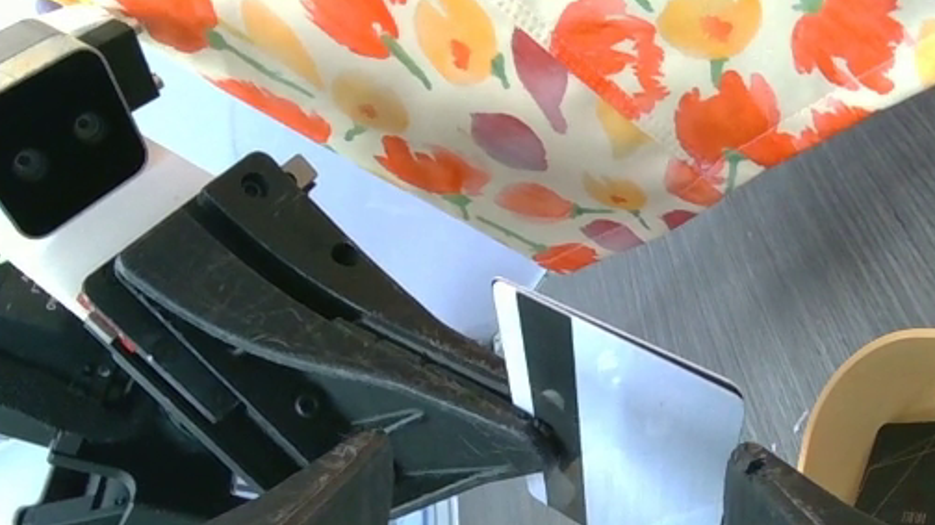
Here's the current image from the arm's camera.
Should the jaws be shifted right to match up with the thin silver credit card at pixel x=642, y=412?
yes
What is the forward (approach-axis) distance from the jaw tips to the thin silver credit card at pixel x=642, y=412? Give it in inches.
0.4 in from the fingertips.
